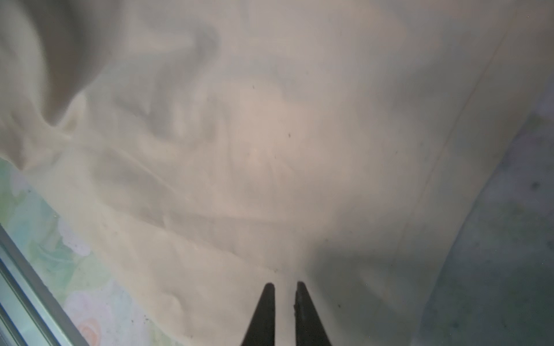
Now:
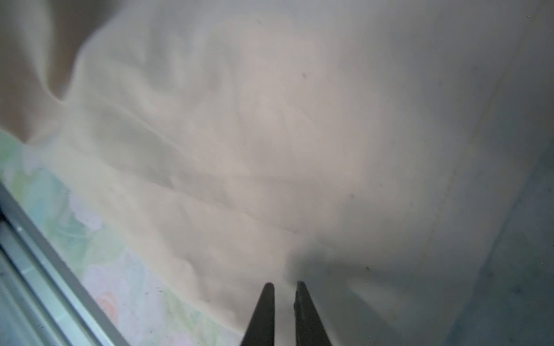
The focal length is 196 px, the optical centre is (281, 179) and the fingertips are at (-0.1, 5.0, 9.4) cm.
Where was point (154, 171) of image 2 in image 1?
[148, 210]
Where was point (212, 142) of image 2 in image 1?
[207, 185]
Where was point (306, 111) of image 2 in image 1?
[289, 165]
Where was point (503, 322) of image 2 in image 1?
out of view
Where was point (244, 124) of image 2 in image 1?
[236, 172]
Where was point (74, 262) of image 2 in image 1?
[57, 287]
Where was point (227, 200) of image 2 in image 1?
[215, 239]
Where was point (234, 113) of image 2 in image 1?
[227, 162]
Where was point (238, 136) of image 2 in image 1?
[230, 181]
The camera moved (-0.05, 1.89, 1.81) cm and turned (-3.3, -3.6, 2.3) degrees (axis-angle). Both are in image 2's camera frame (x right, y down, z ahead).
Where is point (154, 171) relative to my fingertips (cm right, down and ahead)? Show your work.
In image 1: (148, 210)
Lens distortion: small, but non-square pixels can throw off triangulation
Depth by eye ≈ 13.3 cm
Right of the camera = (x - centre x) × depth / focal length = (154 - 281) × 13.3 / 196 = -8.6 cm
Down from the camera = (y - centre y) × depth / focal length = (171 - 179) × 13.3 / 196 = -0.5 cm
Offset = (right, down, depth) - fingertips = (-8.6, -0.5, 13.3) - (-0.1, 5.0, 9.4) = (-8.5, -5.5, 3.9) cm
Would closing now pinch that exact spot? no
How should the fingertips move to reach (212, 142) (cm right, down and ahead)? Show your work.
In image 1: (207, 185)
Lens distortion: small
Without the rotation = (207, 185) rotated by (3.3, 3.6, -2.3) degrees = (221, 176)
Shift in y = 176 - 142 = 34 px
Pixels from centre = 176 - 179 = -3 px
Depth = (focal length × move down - pixels from centre × move ahead) / shift = (196 × 1.89 - (-3) × 1.81) / 34 = (370.44 - (-5.43)) / 34 = 375.87 / 34 = 11.1 cm
Right of the camera = (x - centre x) × depth / focal length = (212 - 281) × 11.1 / 196 = -3.9 cm
Down from the camera = (y - centre y) × depth / focal length = (142 - 179) × 11.1 / 196 = -2.1 cm
Offset = (right, down, depth) - fingertips = (-3.9, -2.1, 11.1) - (-0.1, 5.0, 9.4) = (-3.8, -7.1, 1.7) cm
Would closing now pinch that exact spot? no
